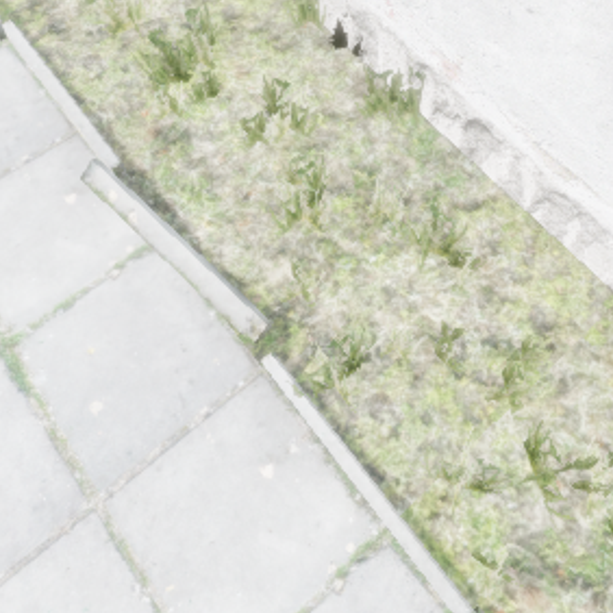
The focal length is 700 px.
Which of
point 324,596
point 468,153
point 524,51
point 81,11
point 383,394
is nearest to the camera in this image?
point 524,51

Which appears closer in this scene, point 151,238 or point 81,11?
point 151,238

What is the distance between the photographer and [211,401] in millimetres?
3882

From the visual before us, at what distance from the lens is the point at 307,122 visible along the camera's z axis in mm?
4432

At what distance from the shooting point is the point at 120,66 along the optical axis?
4.64m

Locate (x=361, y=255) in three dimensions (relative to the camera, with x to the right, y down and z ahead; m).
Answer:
(0.33, -0.32, 4.11)

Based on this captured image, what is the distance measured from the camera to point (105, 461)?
381cm

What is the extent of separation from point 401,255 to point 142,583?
207cm

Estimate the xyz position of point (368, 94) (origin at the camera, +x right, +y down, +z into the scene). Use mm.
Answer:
(417, -1435, 4490)

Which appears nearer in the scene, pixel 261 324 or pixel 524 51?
pixel 524 51

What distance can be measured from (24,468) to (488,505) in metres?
2.30

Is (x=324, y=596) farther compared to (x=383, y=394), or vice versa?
(x=383, y=394)

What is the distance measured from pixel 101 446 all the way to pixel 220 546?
2.56 feet

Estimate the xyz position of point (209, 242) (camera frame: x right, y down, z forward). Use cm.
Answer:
(-57, -41, 418)

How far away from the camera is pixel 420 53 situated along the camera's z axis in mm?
3930

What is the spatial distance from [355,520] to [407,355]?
826mm

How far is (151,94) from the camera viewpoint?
4.55 meters

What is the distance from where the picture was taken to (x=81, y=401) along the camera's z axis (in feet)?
12.8

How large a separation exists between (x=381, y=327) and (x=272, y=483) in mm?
968

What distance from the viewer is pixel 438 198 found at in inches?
150

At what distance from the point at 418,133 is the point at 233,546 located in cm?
256

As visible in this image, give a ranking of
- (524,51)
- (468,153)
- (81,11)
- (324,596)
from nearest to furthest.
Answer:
(524,51) → (324,596) → (468,153) → (81,11)

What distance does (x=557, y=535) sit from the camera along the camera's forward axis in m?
3.60
